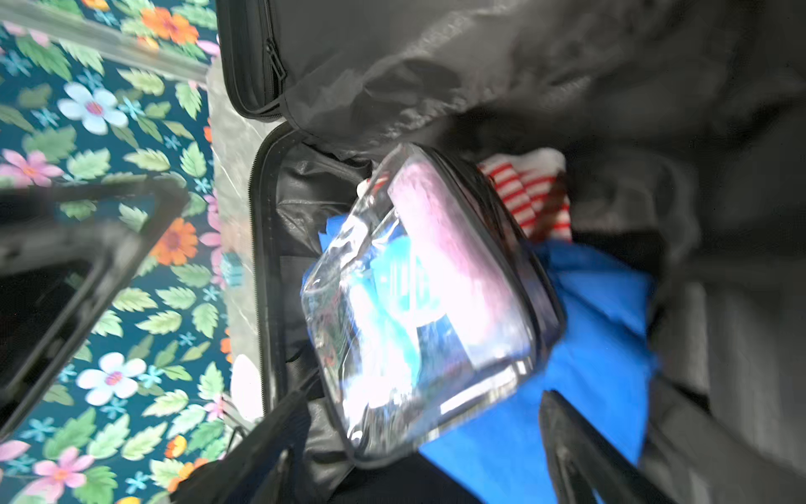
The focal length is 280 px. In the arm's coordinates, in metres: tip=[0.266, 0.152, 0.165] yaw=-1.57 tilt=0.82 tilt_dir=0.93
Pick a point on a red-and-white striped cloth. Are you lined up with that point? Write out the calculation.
Red-and-white striped cloth: at (527, 177)
Going straight down, the gripper lands at: (492, 353)
Gap right in the image ≈ -0.002 m
Gap up in the image ≈ 0.090 m
Image right, in the arm's axes = (cos(yaw), sin(yaw)) = (cos(-1.57), sin(-1.57)) = (0.001, -1.000)
Image up, in the arm's axes = (-sin(yaw), cos(yaw)) = (1.000, 0.001)
Move = gap right · image right + gap up · image up = -0.002 · (0.001, -1.000) + 0.090 · (1.000, 0.001) = (0.090, 0.002) m
Target = tip + move = (0.266, 0.152) + (0.090, 0.002) = (0.356, 0.154) m
Distance to move = √(0.090² + 0.002²) = 0.090 m
Lined up (within 0.02 m)? 0.090 ≥ 0.02, so no
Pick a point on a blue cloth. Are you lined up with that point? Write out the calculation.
Blue cloth: at (600, 368)
Going straight down, the gripper lands at: (492, 353)
Gap right in the image ≈ 0.041 m
Gap up in the image ≈ -0.006 m
Image right, in the arm's axes = (cos(yaw), sin(yaw)) = (cos(-1.57), sin(-1.57)) = (0.001, -1.000)
Image up, in the arm's axes = (-sin(yaw), cos(yaw)) = (1.000, 0.001)
Move = gap right · image right + gap up · image up = 0.041 · (0.001, -1.000) + (-0.006) · (1.000, 0.001) = (-0.006, -0.041) m
Target = tip + move = (0.266, 0.152) + (-0.006, -0.041) = (0.260, 0.111) m
Distance to move = √((-0.006)² + (-0.041)²) = 0.041 m
Lined up (within 0.02 m)? 0.041 ≥ 0.02, so no
